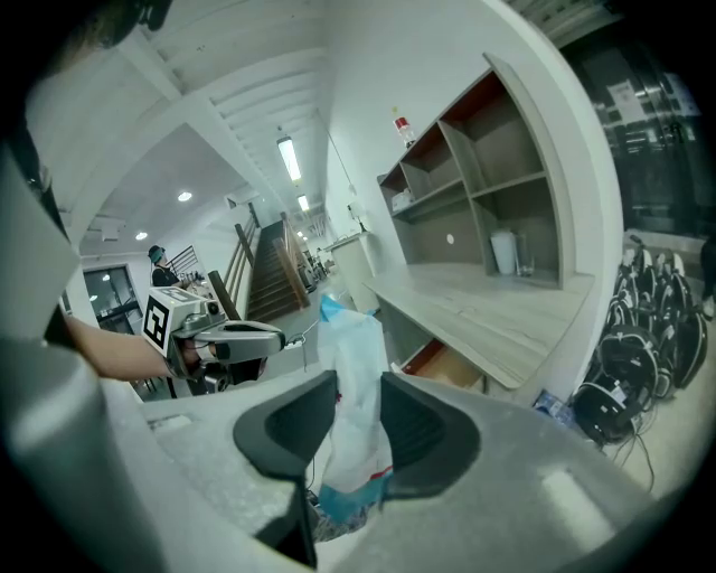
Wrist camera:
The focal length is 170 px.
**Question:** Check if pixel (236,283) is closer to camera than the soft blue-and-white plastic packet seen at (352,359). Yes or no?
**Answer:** no

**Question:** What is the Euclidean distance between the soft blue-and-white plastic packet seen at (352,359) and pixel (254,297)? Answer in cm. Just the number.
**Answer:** 399.9

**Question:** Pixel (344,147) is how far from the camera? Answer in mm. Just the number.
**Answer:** 1566

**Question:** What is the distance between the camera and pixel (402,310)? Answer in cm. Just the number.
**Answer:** 53.9

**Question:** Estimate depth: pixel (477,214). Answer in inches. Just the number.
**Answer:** 18.1

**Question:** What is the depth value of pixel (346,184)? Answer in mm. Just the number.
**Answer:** 2059

